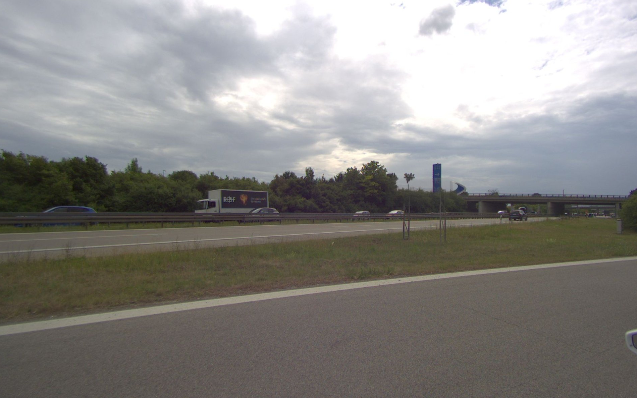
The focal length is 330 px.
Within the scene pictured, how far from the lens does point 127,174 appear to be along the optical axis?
43.7m

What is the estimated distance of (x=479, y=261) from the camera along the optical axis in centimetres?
821

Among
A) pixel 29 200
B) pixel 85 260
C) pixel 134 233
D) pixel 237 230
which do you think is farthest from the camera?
pixel 29 200

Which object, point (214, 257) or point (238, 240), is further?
point (238, 240)

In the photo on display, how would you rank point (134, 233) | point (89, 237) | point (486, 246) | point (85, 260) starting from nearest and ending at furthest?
point (85, 260) < point (486, 246) < point (89, 237) < point (134, 233)

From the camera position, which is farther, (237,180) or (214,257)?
(237,180)

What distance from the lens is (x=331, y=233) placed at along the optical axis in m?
15.5

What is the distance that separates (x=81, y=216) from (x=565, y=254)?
21488 millimetres

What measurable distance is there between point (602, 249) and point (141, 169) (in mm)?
55180

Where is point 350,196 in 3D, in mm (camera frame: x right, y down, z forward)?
(6500, -446, 66222)

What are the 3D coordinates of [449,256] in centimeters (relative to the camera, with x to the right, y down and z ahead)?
(371, 157, 930)

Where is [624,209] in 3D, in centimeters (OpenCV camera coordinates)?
(3197, 100, 3419)

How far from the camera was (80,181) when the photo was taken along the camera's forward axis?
114 ft

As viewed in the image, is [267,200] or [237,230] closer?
[237,230]

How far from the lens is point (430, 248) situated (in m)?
11.1

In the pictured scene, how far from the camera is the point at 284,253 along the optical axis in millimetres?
9803

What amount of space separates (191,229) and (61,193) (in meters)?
22.6

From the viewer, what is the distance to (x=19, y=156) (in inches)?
1351

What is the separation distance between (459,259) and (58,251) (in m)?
10.9

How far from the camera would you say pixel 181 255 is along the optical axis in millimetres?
8700

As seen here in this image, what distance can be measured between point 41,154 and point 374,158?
58.7 metres

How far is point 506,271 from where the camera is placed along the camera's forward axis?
7.22m

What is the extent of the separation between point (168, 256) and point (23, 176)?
36.4 m
